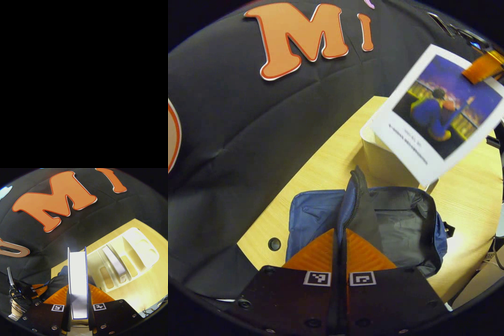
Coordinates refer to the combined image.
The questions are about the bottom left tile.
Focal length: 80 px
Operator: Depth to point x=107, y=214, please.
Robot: 42.4 centimetres.
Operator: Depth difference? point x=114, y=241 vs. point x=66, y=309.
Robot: 32.0 centimetres.
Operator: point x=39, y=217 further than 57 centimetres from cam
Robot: No.
